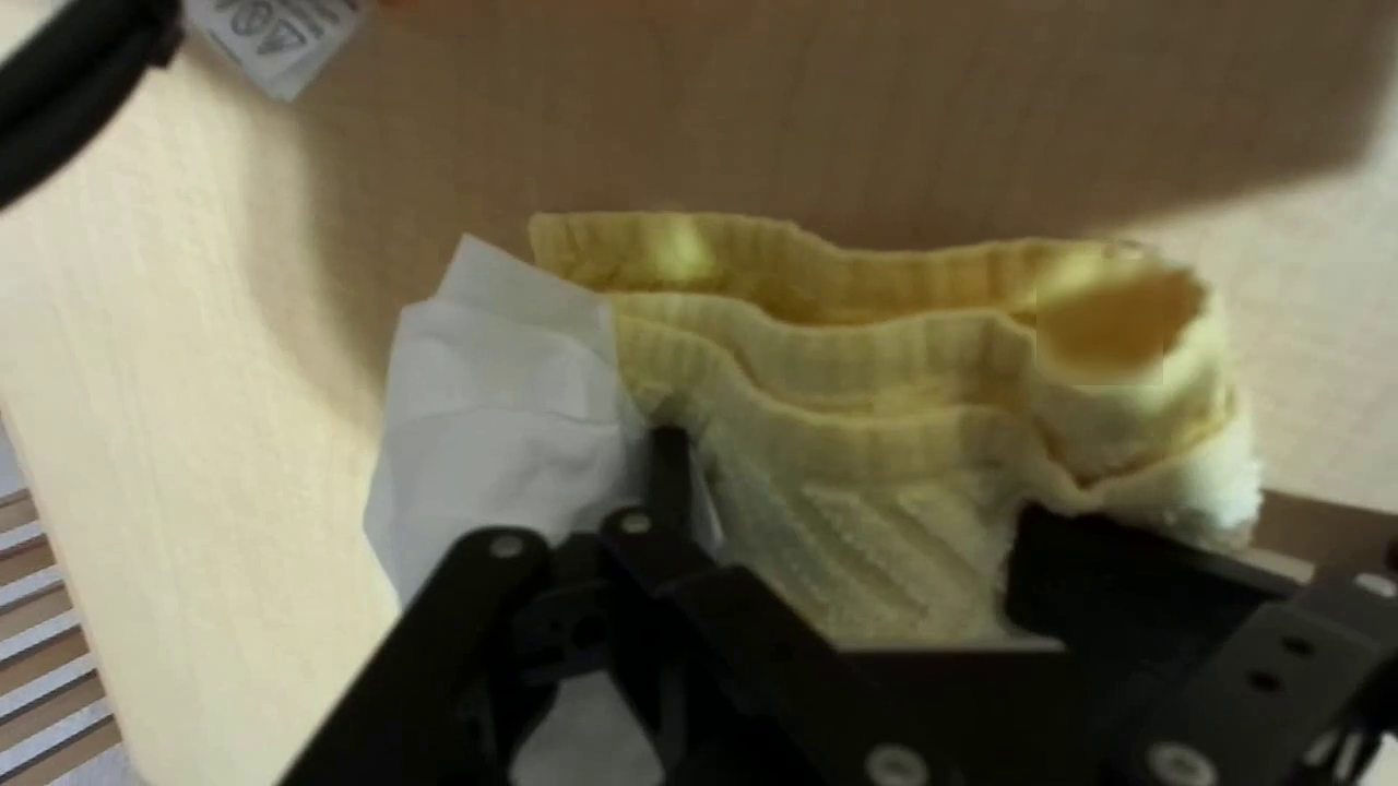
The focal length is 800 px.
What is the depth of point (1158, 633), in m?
0.090
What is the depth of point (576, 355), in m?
0.160
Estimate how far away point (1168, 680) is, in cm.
8.2
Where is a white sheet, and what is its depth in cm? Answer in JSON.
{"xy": [490, 382], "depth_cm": 16.1}
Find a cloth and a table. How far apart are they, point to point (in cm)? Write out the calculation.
Cloth: at (907, 349), depth ≈ 14.1 cm
Table: at (132, 436), depth ≈ 34.1 cm
Offset across the image ≈ 27.9 cm
Depth offset = 34.1 - 14.1 = 20.0 cm
Straight-line distance = sqrt(offset across the image^2 + depth offset^2) = sqrt(27.9^2 + 20.0^2) = 34.3 cm
